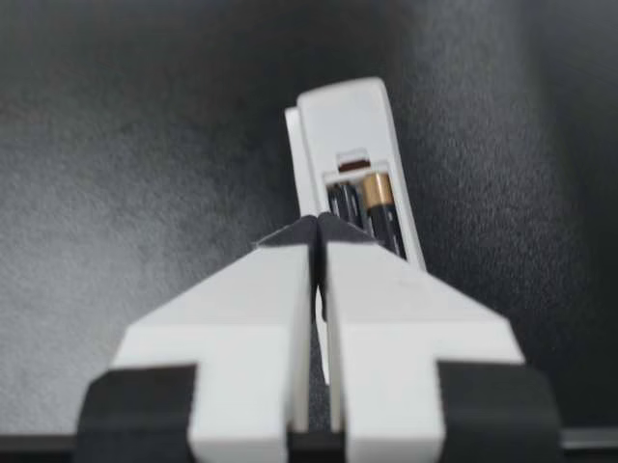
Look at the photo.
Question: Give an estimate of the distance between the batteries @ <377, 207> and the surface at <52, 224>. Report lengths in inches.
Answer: 7.0

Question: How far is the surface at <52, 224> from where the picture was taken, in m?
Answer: 0.336

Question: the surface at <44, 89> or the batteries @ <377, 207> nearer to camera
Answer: batteries @ <377, 207>

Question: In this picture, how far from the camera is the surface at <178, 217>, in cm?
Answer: 32.7

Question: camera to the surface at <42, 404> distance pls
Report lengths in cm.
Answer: 30.4

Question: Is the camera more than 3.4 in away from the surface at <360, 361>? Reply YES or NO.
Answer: NO

